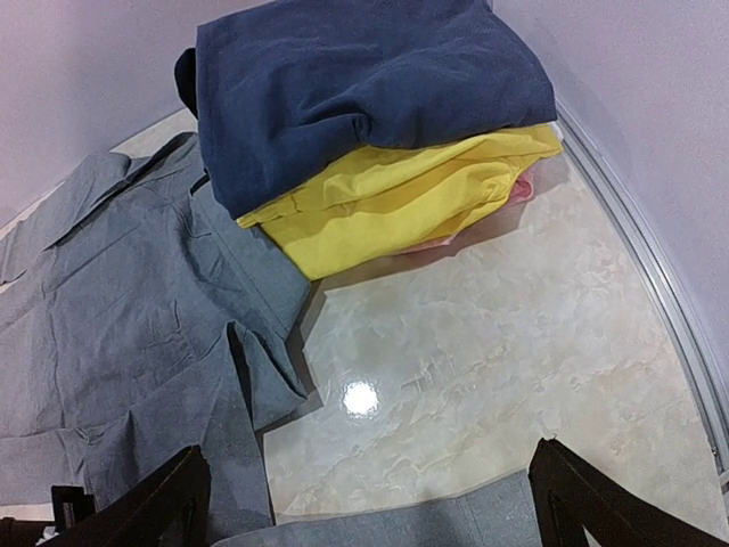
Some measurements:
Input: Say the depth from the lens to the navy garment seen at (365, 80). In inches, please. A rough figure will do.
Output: It's 10 in away.
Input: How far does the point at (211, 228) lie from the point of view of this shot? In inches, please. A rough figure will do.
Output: About 13 in from the camera.
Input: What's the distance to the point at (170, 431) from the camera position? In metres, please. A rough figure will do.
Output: Its depth is about 0.28 m.
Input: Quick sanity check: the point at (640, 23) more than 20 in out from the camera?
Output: no
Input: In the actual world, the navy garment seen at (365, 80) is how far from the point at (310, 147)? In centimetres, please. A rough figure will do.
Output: 7 cm or so.
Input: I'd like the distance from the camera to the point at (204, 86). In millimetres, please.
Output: The point at (204, 86) sits about 274 mm away.
